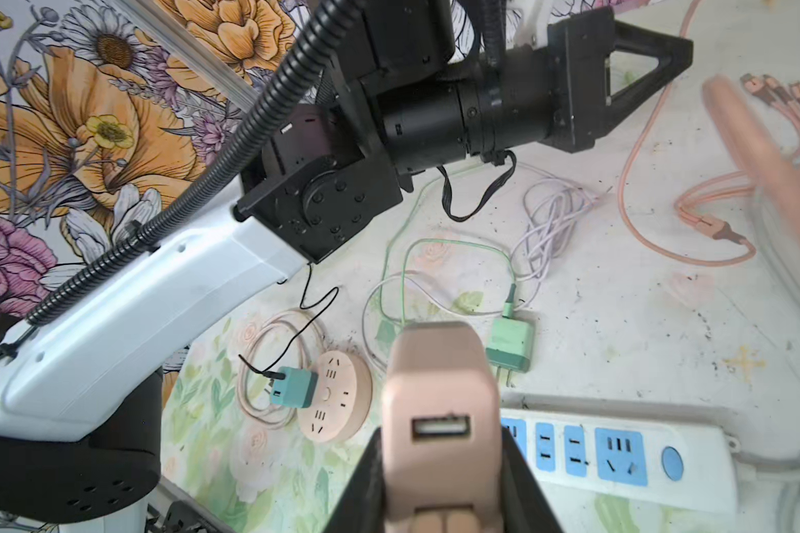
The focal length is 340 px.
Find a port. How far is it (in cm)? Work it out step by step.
Pixel: (450, 426)
Opposite edges: (412, 428), (470, 425)
Size in pixels = sqrt((470 - 412)^2 + (428 - 425)^2) = 58 px
Physical size: about 1.3 cm
Distance from the camera = focal length * physical size / size in pixels = 340 * 1.3 / 58 = 7.6 cm
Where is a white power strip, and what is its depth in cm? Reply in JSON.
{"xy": [665, 463], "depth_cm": 24.9}
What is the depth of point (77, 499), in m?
0.22
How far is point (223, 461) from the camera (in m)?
0.52
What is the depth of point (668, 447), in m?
0.25
